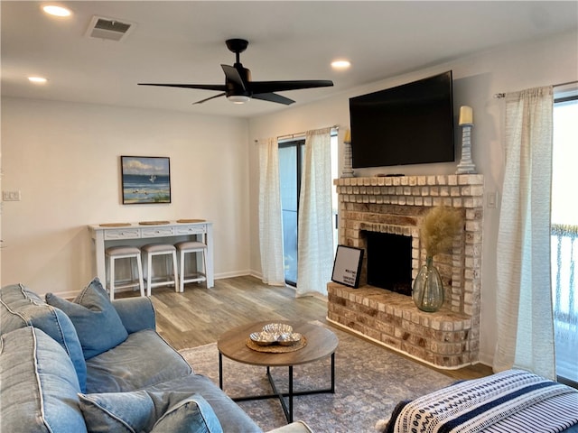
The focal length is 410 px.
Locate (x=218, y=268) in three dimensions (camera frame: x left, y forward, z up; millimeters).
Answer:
(1116, 6449, -818)

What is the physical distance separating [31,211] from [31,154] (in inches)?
27.5

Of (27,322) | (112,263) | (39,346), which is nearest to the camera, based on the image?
(39,346)

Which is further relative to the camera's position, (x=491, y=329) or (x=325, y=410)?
(x=491, y=329)

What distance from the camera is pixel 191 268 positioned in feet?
20.4

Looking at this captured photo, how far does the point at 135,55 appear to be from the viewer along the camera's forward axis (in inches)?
129

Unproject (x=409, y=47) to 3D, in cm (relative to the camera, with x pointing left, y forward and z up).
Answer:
(-92, 313, 129)

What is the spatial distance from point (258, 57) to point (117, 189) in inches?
127

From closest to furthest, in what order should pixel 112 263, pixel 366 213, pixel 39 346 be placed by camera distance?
pixel 39 346
pixel 366 213
pixel 112 263

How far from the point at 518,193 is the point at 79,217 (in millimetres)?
5024

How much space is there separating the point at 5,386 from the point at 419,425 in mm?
1357

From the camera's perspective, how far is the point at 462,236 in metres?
3.38

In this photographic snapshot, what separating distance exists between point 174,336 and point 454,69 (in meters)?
3.53

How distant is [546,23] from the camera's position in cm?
264

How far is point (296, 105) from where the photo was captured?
5426mm

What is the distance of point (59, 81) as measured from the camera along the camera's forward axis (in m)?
4.12

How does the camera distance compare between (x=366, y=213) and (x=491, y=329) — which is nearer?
(x=491, y=329)

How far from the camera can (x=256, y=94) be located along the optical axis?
9.89ft

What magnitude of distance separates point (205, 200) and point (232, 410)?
4758 mm

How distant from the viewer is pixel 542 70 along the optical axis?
9.53 feet

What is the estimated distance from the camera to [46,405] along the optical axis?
109 cm

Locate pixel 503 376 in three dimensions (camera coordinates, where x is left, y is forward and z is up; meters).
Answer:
(-0.91, 1.74, -0.68)

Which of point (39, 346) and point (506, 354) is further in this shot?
point (506, 354)
